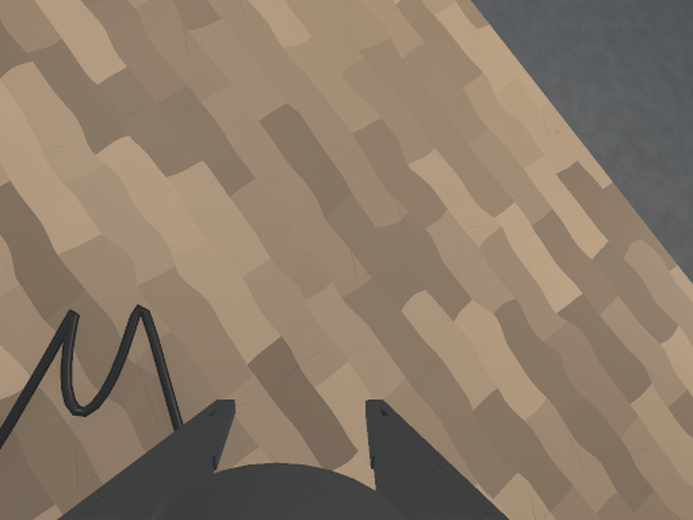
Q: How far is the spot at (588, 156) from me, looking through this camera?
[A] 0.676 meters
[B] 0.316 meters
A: B
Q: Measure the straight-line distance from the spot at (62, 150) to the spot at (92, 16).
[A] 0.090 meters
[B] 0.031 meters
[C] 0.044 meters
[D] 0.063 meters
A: A
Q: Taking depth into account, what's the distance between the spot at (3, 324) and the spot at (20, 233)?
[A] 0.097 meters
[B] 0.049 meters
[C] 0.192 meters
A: B
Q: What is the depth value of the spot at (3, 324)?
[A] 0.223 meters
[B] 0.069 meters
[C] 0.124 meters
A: A
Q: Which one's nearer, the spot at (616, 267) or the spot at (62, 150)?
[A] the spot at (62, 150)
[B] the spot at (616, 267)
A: A
